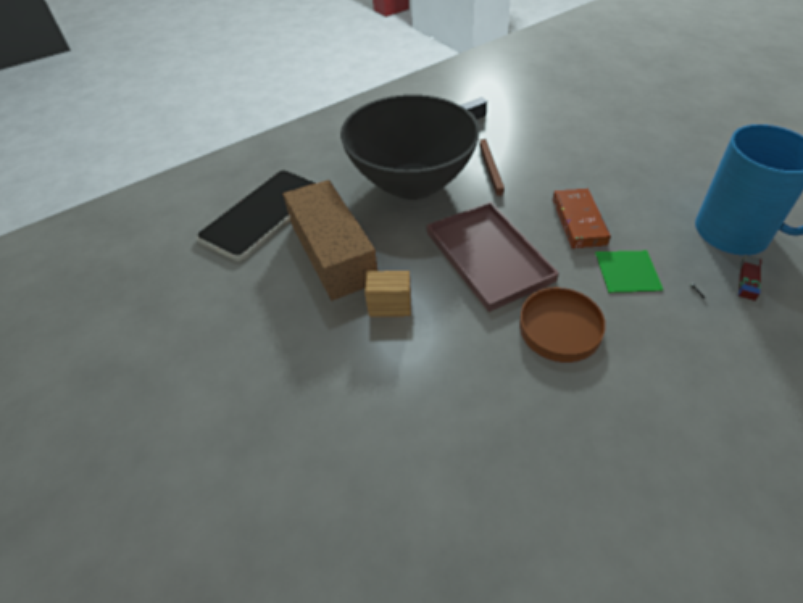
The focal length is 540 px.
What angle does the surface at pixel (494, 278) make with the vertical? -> 90°
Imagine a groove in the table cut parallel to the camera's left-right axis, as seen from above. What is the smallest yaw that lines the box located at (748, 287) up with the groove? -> 64°
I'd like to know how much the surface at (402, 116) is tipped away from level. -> 65°
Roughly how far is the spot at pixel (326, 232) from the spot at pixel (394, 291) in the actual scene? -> 10.2 cm
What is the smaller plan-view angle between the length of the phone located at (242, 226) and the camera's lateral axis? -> 56°
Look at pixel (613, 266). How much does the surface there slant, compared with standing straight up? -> 90°
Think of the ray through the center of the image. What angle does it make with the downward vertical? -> 40°
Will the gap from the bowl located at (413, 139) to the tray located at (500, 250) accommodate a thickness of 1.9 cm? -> Yes
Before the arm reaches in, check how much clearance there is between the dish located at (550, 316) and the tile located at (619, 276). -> 3.2 cm
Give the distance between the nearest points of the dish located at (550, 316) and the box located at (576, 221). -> 7.4 cm
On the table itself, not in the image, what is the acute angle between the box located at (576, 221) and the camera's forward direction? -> 0°
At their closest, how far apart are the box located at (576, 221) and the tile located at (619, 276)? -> 0.9 cm
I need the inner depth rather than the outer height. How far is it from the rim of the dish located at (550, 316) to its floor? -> 1.1 cm
